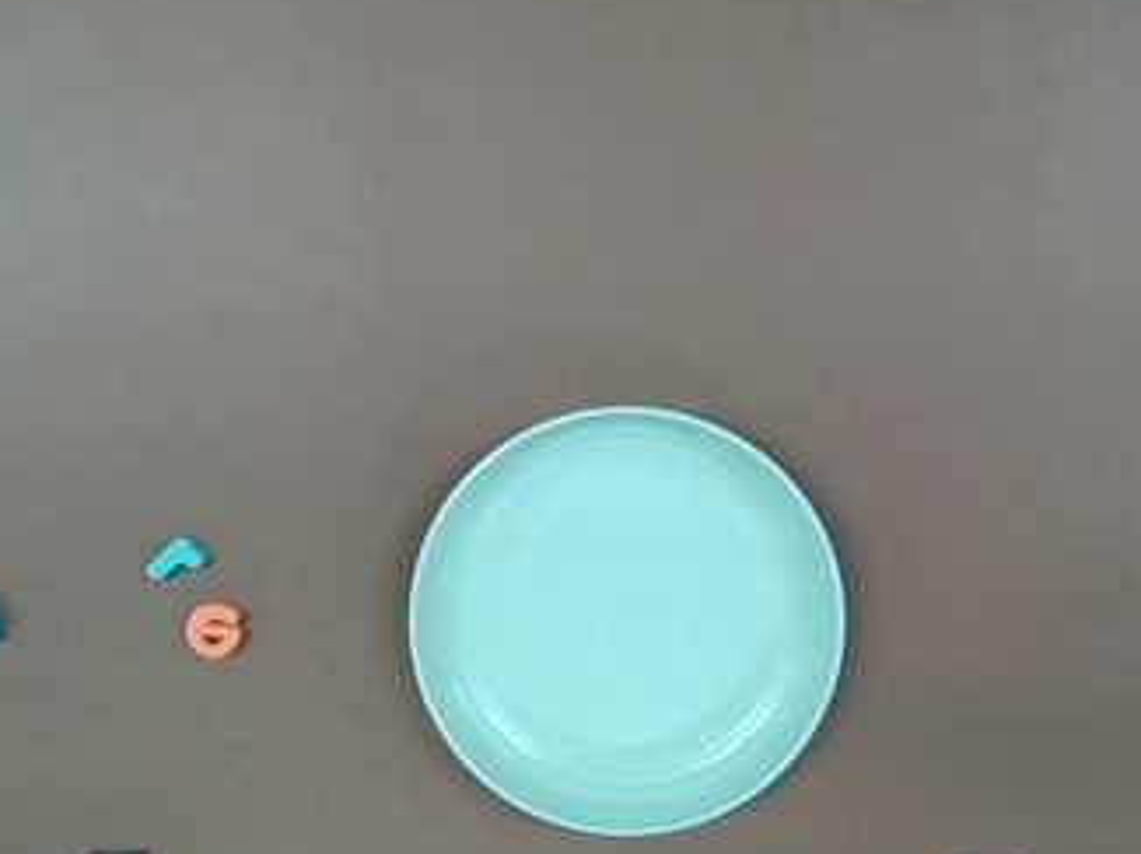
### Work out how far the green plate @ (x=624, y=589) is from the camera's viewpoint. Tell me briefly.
The camera is separated from the green plate @ (x=624, y=589) by 0.637 m.

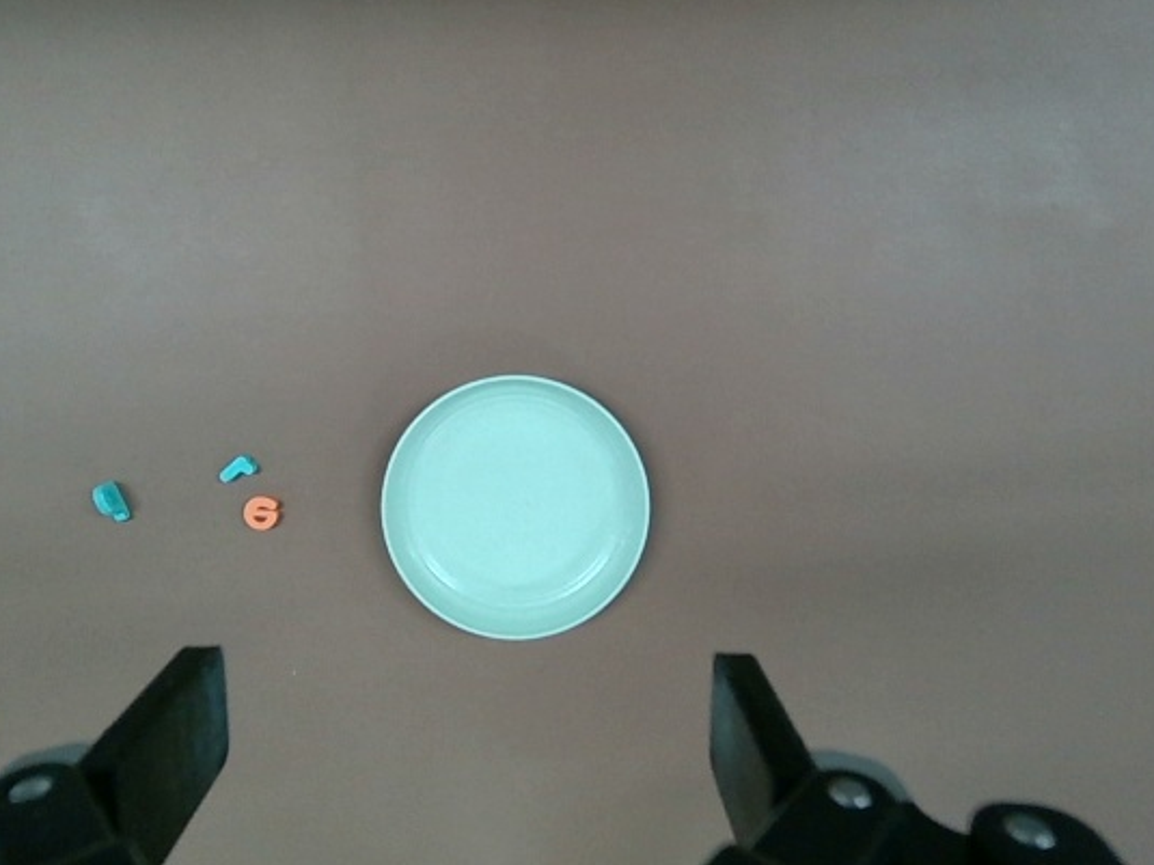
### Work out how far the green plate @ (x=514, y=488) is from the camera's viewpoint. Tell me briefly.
The camera is separated from the green plate @ (x=514, y=488) by 0.638 m.

